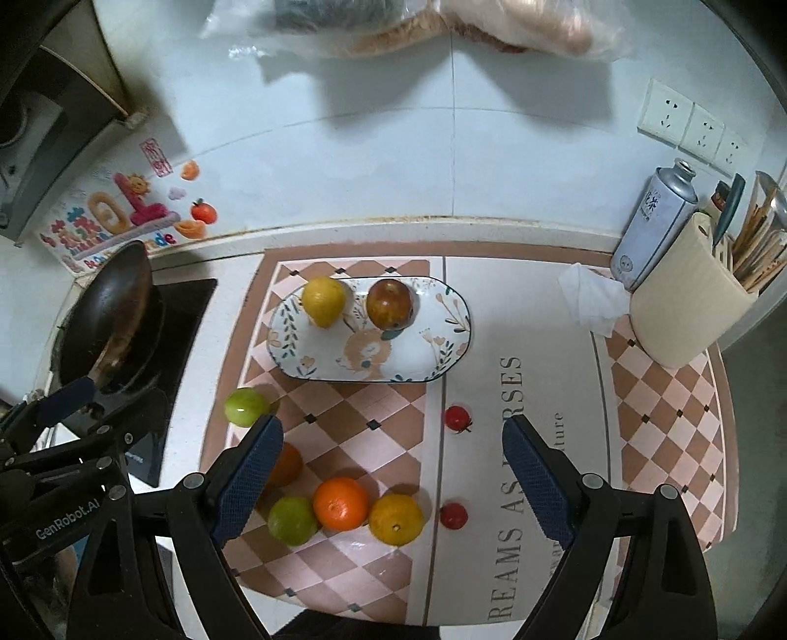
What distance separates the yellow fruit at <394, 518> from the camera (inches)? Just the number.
9.9
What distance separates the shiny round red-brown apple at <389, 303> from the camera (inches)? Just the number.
14.3
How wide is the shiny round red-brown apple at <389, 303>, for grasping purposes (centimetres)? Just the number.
5.6
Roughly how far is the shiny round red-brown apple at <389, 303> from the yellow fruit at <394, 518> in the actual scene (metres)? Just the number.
0.240
